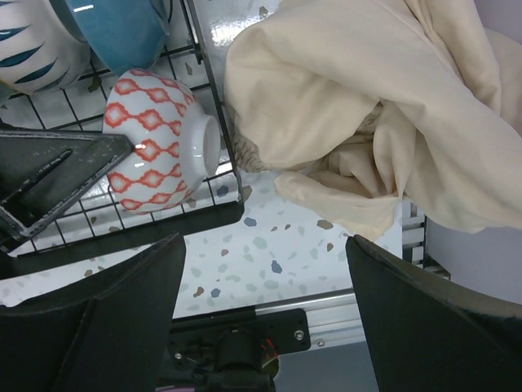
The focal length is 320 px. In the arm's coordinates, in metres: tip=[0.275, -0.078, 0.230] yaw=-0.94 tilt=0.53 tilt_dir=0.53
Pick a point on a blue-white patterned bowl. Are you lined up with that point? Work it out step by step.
Blue-white patterned bowl: at (44, 49)
Spot straight below the gripper: (255, 159)
Error right in the picture ≈ -0.150 m
Error up in the picture ≈ 0.092 m
Picture right, in the arm's axes = (cos(yaw), sin(yaw)) = (cos(-0.94), sin(-0.94)) = (0.590, -0.808)
Picture up, in the arm's axes = (-sin(yaw), cos(yaw)) = (0.808, 0.590)
Move = error right · picture right + error up · picture up = -0.150 · (0.590, -0.808) + 0.092 · (0.808, 0.590) = (-0.014, 0.175) m
New position = tip + move = (0.275, -0.078) + (-0.014, 0.175) = (0.261, 0.097) m
Distance to move = √((-0.014)² + 0.175²) = 0.176 m
Lined up (within 0.02 m)? 0.176 ≥ 0.02, so no
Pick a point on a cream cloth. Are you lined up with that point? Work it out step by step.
Cream cloth: at (311, 69)
Spot straight below the gripper: (255, 159)
Error right in the picture ≈ 0.041 m
Error up in the picture ≈ 0.078 m
Picture right, in the arm's axes = (cos(yaw), sin(yaw)) = (cos(-0.94), sin(-0.94)) = (0.590, -0.808)
Picture up, in the arm's axes = (-sin(yaw), cos(yaw)) = (0.808, 0.590)
Move = error right · picture right + error up · picture up = 0.041 · (0.590, -0.808) + 0.078 · (0.808, 0.590) = (0.087, 0.013) m
New position = tip + move = (0.275, -0.078) + (0.087, 0.013) = (0.362, -0.065) m
Distance to move = √(0.087² + 0.013²) = 0.088 m
Lined up (within 0.02 m)? 0.088 ≥ 0.02, so no
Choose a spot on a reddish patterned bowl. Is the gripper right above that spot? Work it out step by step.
Reddish patterned bowl: at (151, 108)
Spot straight below the gripper: (255, 159)
Error right in the picture ≈ -0.073 m
Error up in the picture ≈ 0.053 m
Picture right, in the arm's axes = (cos(yaw), sin(yaw)) = (cos(-0.94), sin(-0.94)) = (0.590, -0.808)
Picture up, in the arm's axes = (-sin(yaw), cos(yaw)) = (0.808, 0.590)
Move = error right · picture right + error up · picture up = -0.073 · (0.590, -0.808) + 0.053 · (0.808, 0.590) = (0.000, 0.090) m
New position = tip + move = (0.275, -0.078) + (0.000, 0.090) = (0.275, 0.012) m
Distance to move = √(0.000² + 0.090²) = 0.090 m
Lined up (within 0.02 m)? 0.090 ≥ 0.02, so no
